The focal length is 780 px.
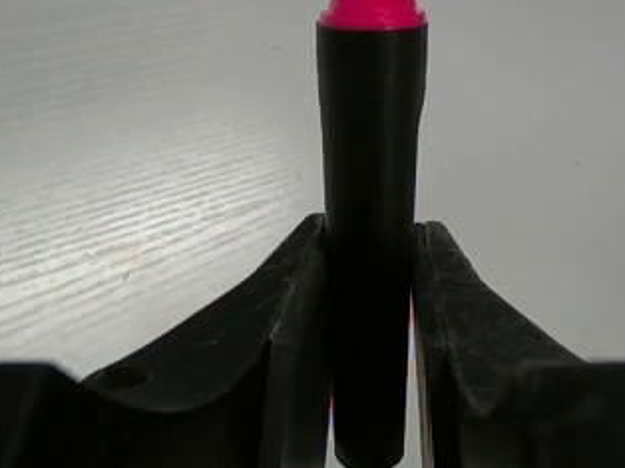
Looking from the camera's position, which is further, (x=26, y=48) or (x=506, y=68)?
(x=506, y=68)

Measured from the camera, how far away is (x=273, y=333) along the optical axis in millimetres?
92

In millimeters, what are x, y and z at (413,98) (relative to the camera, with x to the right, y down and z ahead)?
(15, -21, 116)

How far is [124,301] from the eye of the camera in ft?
0.989

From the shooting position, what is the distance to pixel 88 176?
313 millimetres

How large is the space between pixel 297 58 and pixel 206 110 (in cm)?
5.7

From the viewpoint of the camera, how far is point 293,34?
0.377 meters

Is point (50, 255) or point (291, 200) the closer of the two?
point (50, 255)

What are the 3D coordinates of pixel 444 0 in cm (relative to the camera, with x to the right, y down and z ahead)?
(7.5, -13.2, 42.7)

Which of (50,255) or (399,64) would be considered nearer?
(399,64)

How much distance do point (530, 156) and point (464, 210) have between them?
6.0 cm

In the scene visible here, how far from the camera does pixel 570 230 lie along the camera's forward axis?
0.398 meters

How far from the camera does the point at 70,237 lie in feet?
0.992

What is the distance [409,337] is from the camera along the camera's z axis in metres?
0.089

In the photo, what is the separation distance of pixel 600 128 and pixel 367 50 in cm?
36.5

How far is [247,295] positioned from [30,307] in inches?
8.13

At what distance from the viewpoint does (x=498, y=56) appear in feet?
1.399

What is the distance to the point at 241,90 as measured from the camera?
354 mm

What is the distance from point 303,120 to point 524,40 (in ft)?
0.536

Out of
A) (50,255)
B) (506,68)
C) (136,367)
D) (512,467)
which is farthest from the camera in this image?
(506,68)

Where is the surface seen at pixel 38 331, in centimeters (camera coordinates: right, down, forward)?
(-9.4, 3.3, 28.7)

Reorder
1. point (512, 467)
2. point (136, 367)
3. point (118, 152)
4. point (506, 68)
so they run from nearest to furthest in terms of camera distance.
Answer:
1. point (512, 467)
2. point (136, 367)
3. point (118, 152)
4. point (506, 68)

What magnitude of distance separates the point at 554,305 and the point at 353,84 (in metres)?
0.292
